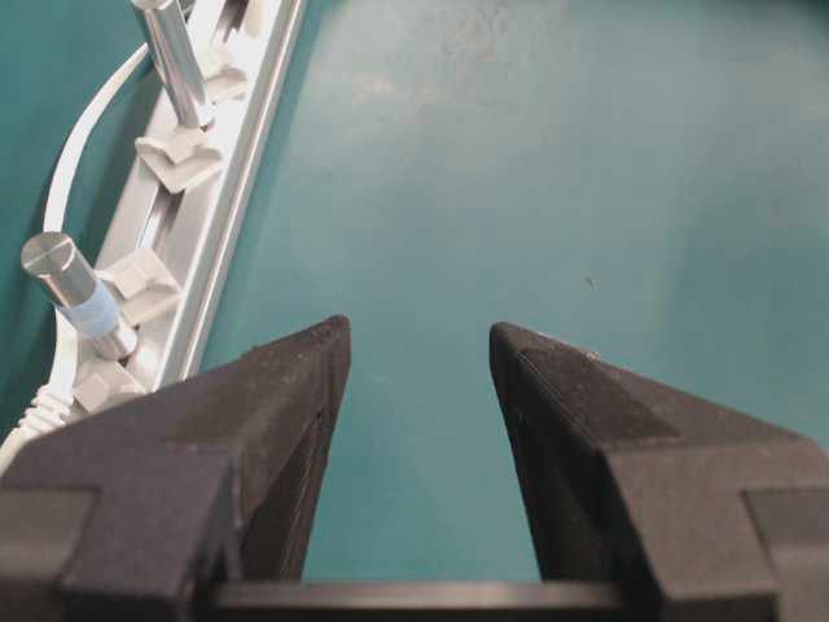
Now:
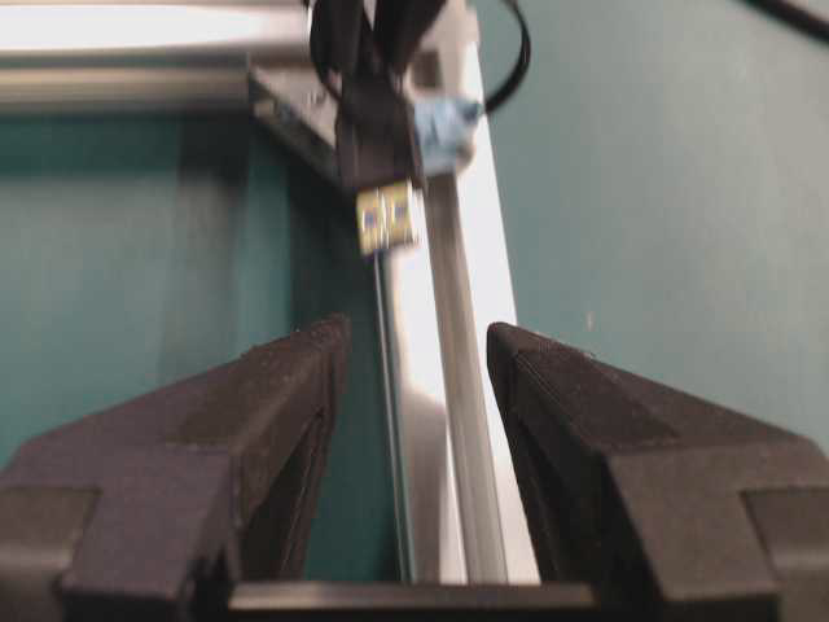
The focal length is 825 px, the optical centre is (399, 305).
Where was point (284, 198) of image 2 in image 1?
out of view
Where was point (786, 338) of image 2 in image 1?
out of view
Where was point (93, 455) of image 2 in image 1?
on the gripper
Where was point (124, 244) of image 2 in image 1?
[753, 23]
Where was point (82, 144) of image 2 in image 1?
out of view
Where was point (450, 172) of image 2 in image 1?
out of view
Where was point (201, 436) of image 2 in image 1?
on the gripper
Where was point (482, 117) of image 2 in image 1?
out of view
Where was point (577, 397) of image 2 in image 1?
on the gripper
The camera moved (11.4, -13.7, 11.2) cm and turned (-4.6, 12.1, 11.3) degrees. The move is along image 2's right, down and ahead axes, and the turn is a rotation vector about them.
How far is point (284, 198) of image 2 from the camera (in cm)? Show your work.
Same point in image 1: out of view, so can't triangulate
Depth by eye ≈ 22.3 cm
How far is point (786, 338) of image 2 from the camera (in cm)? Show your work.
Same point in image 1: out of view, so can't triangulate
Depth by eye ≈ 22.8 cm
